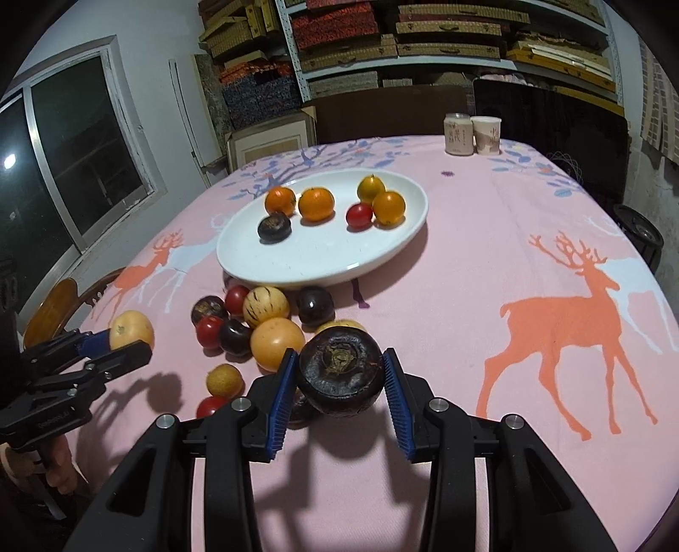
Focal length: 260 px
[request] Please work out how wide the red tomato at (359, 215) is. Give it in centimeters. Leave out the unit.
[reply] 3.0
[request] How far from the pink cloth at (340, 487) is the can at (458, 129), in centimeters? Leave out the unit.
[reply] 59.6
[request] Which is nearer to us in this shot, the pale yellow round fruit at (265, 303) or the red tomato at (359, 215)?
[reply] pale yellow round fruit
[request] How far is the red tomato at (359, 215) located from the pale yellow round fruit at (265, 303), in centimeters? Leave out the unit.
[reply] 14.8
